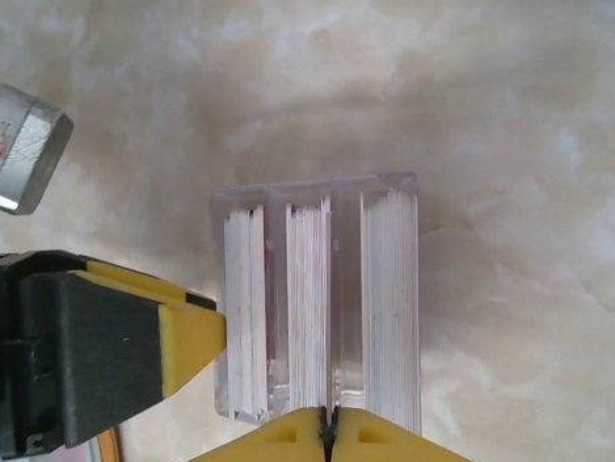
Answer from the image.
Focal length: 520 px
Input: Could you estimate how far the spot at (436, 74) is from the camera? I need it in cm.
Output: 23.4 cm
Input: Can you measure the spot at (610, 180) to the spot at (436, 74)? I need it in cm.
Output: 8.7 cm
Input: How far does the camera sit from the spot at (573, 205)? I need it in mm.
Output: 209 mm
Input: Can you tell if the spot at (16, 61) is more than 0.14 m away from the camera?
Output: Yes
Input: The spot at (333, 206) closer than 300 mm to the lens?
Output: Yes
